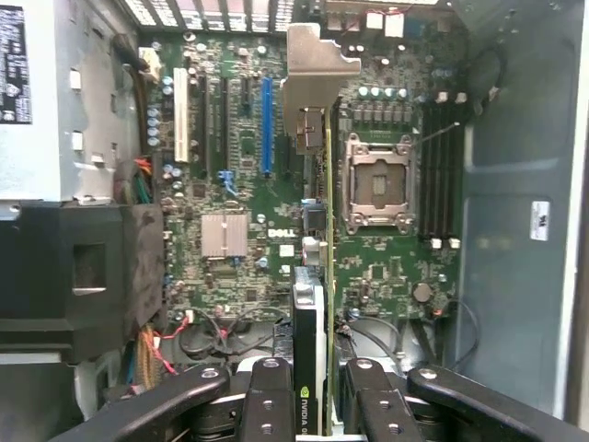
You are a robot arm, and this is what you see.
Q1. Does the point at (441, 257) sit beyond the 0.2 m mark from the camera? Format: JSON
A1. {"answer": true}

Q2. I want to know how far the point at (539, 266) is from the camera. Answer in meters. Format: JSON
A2. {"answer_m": 0.275}

Q3. Tell me if the point at (59, 59) is farther away than the point at (354, 31). Format: JSON
A3. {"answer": false}

Q4. which of the point at (81, 20) and the point at (507, 226) does the camera see from farther away
Format: JSON
A4. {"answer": "point at (507, 226)"}

